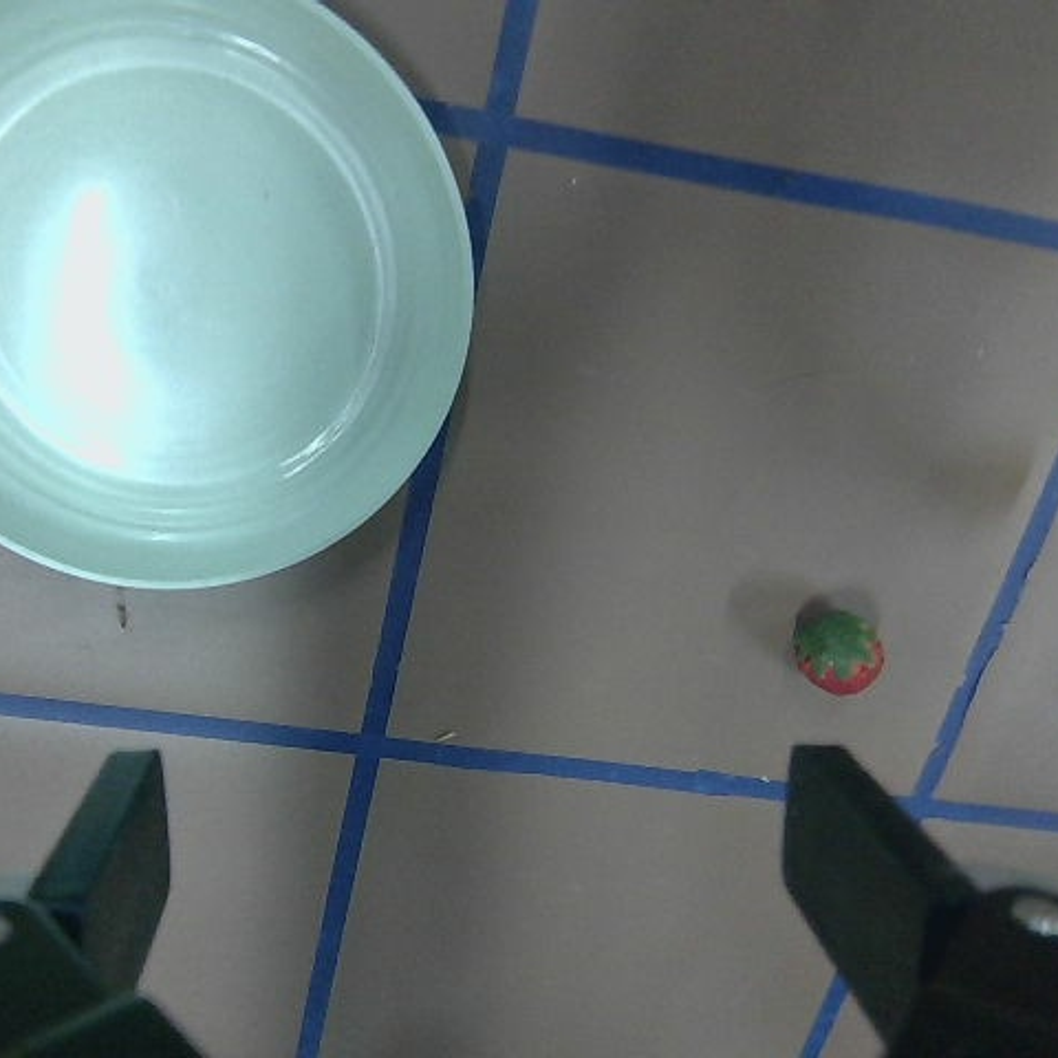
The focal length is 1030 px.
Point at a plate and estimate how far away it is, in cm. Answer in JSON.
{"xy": [148, 276], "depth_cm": 32.9}
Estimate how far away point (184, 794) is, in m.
0.41
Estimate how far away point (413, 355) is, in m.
0.34
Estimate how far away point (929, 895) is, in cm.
10.7
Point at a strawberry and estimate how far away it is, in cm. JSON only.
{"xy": [838, 655], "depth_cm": 37.7}
